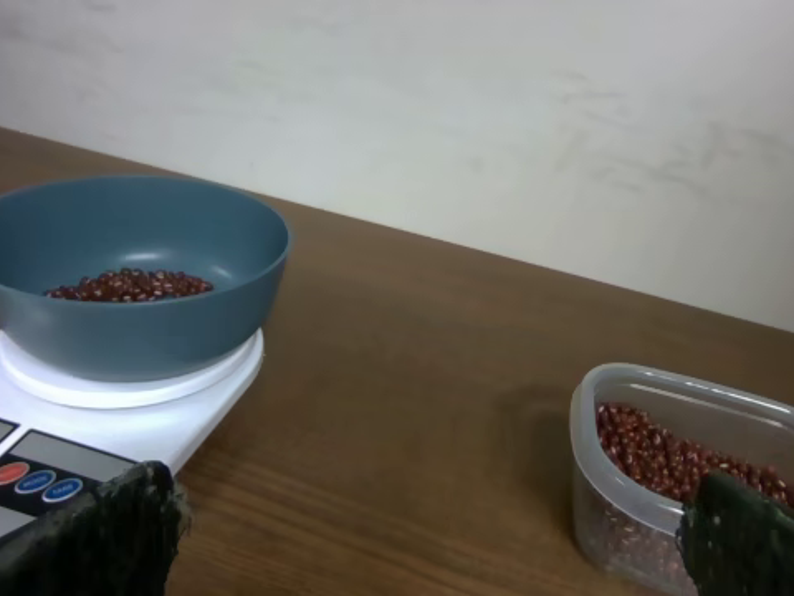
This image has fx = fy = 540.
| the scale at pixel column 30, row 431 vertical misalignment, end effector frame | down 4.1 inches |
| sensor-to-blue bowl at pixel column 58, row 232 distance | 13.4 inches |
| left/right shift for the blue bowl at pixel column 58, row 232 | left 9.7 inches |
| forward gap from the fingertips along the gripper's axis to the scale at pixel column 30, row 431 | 5.8 inches |
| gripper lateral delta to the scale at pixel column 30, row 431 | left 8.3 inches |
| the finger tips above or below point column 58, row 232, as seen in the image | below |
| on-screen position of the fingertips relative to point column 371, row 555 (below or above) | above |
